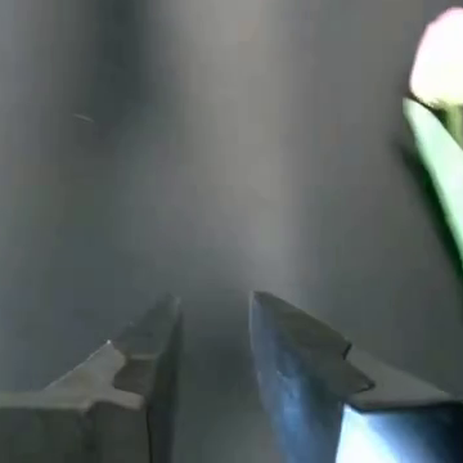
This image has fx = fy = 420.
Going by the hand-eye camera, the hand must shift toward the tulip up.
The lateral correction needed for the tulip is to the right.
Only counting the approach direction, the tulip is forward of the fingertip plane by 15 cm.
